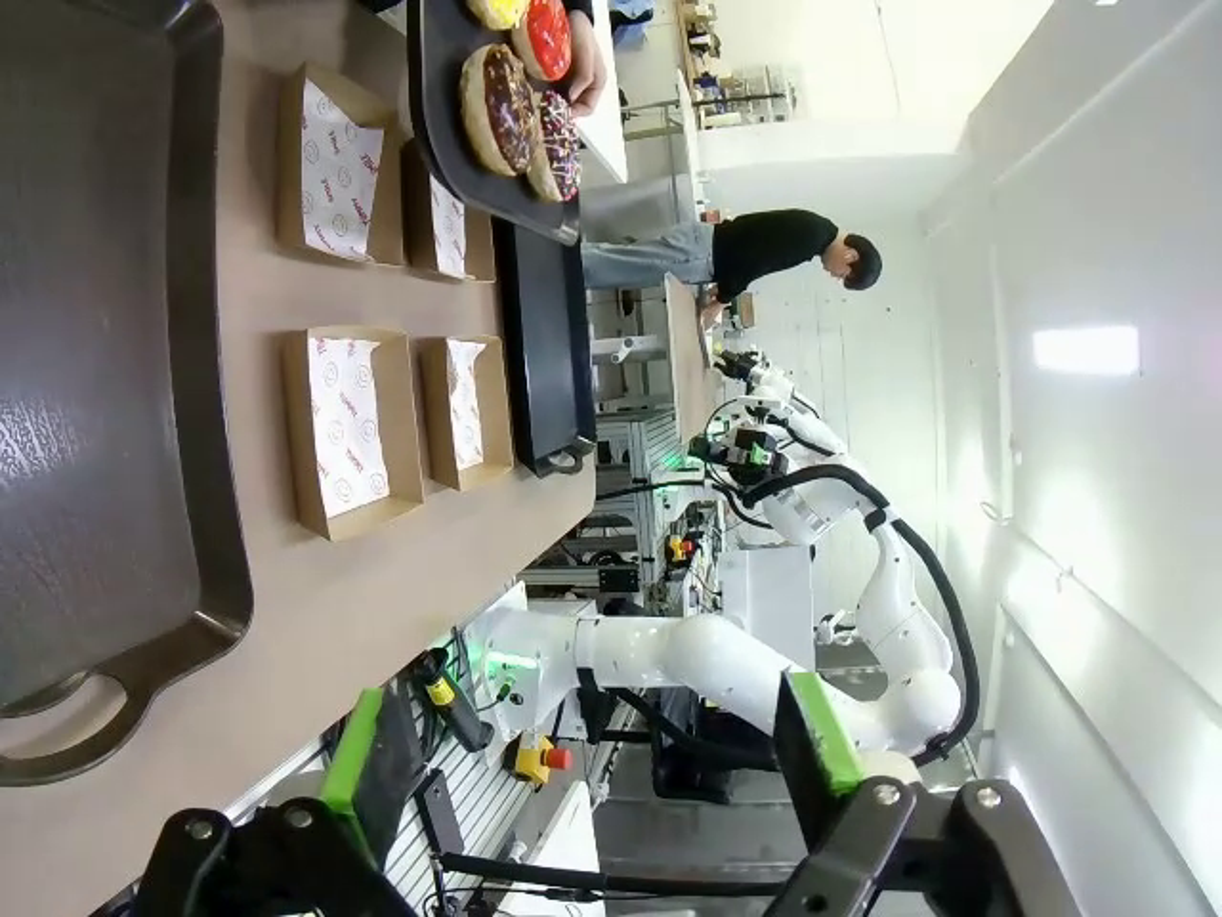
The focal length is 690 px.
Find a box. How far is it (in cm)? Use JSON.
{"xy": [392, 354], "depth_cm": 54.1}
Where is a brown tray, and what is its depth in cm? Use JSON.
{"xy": [125, 574], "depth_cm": 29.4}
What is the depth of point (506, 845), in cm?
102.0
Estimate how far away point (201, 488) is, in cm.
34.4
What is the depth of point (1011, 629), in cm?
349.8
